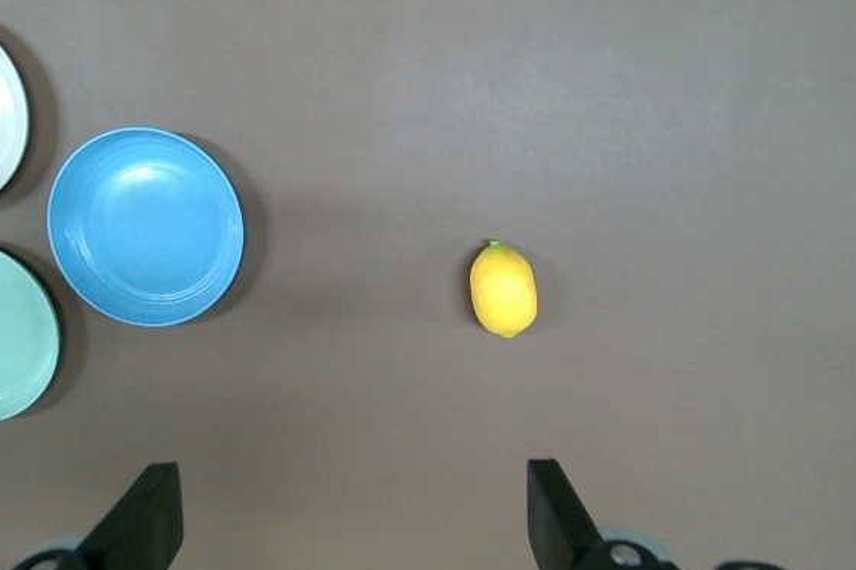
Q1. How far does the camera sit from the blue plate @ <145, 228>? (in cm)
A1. 60.0 cm

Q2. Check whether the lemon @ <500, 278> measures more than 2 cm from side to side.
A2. yes

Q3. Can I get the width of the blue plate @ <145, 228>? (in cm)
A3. 19.8 cm

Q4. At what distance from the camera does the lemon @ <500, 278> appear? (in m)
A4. 0.538 m

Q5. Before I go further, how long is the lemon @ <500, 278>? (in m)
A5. 0.093 m

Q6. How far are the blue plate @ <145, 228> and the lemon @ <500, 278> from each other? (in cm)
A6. 36.1 cm

